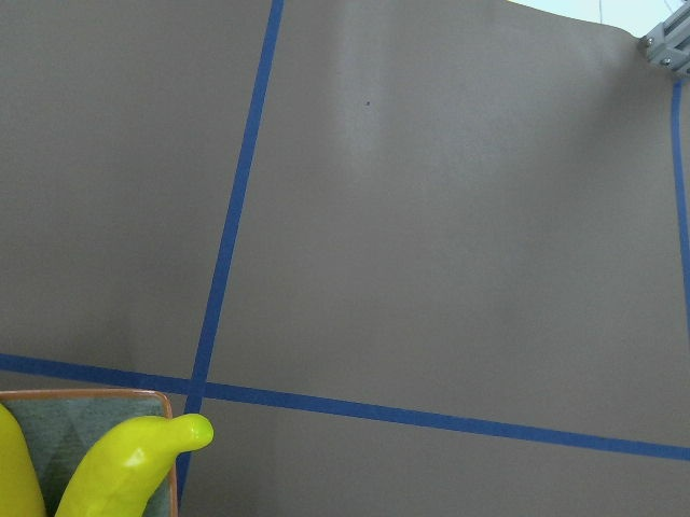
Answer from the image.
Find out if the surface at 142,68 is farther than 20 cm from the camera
yes

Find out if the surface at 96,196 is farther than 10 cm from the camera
yes

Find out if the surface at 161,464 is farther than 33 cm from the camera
no

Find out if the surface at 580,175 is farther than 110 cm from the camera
no

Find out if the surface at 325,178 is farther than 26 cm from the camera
yes

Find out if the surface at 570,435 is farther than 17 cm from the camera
yes

